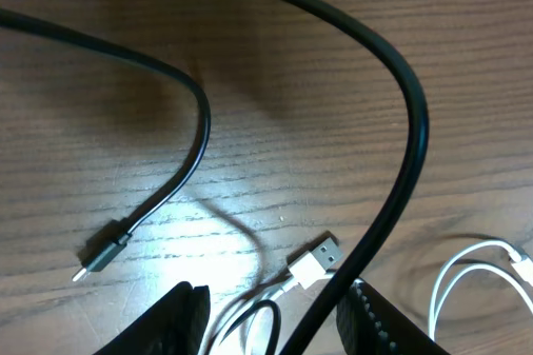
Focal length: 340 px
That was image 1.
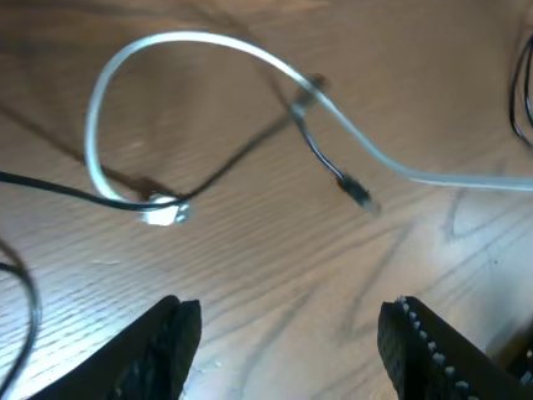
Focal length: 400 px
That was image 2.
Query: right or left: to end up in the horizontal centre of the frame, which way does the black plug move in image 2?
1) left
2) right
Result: 1
